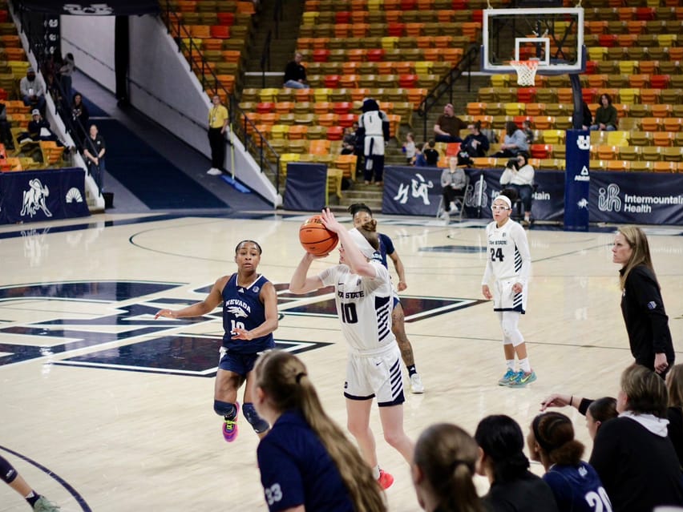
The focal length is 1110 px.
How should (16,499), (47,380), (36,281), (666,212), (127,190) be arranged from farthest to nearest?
(127,190), (666,212), (36,281), (47,380), (16,499)

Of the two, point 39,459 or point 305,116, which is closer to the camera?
point 39,459

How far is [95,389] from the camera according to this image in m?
9.86

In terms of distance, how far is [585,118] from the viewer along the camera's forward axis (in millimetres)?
25044

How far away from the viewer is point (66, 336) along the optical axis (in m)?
12.3

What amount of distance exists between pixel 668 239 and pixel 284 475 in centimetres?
1817

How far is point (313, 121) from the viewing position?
97.2 ft

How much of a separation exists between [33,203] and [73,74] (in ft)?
45.6

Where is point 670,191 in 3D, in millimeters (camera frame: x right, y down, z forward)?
(6934, -1351, 23225)

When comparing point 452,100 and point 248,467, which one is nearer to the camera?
point 248,467

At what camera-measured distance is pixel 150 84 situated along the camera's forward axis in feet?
107

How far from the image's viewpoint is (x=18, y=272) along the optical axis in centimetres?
1676

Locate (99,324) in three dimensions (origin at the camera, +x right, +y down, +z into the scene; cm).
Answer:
(-282, 80, 1297)

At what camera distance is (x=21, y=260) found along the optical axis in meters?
18.1

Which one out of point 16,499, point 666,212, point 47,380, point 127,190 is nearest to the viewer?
point 16,499

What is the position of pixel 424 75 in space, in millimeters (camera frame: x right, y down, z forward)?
(2232, -4852, 29751)

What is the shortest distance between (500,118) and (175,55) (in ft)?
30.8

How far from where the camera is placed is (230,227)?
23.4m

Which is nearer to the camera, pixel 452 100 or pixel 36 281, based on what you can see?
pixel 36 281

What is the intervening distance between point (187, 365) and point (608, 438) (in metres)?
6.41

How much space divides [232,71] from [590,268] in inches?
662

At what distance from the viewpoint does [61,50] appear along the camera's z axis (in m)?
34.4

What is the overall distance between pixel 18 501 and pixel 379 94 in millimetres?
23595
